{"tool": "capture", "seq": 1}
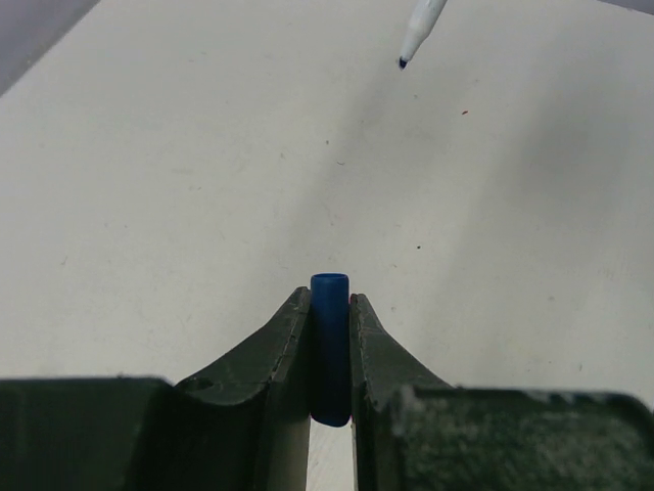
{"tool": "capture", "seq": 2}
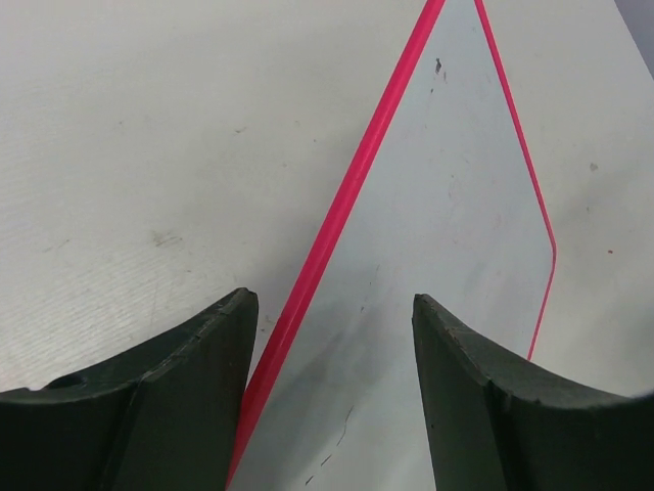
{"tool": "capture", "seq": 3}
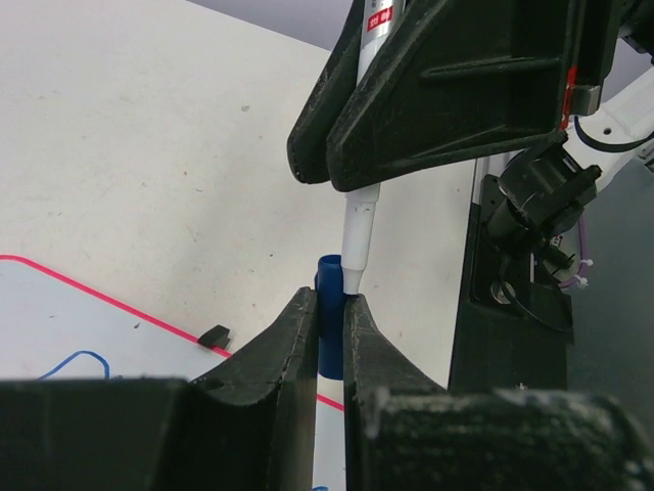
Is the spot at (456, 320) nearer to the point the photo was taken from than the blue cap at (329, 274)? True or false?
false
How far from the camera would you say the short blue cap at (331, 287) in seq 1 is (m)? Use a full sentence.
The camera sees the short blue cap at (331, 287) in seq 1 at a depth of 0.122 m.
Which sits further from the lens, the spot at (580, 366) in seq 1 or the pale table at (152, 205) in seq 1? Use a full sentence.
Of the pair the pale table at (152, 205) in seq 1 and the spot at (580, 366) in seq 1, the one farther out is the pale table at (152, 205) in seq 1.
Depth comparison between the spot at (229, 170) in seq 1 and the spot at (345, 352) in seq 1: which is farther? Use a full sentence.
From the camera's viewpoint, the farther of the spot at (229, 170) in seq 1 and the spot at (345, 352) in seq 1 is the spot at (229, 170) in seq 1.
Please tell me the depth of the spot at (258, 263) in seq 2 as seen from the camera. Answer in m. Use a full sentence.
The spot at (258, 263) in seq 2 is at a depth of 0.337 m.
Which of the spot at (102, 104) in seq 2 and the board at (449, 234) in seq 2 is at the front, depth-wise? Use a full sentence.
Between the spot at (102, 104) in seq 2 and the board at (449, 234) in seq 2, the one more in the foreground is the board at (449, 234) in seq 2.
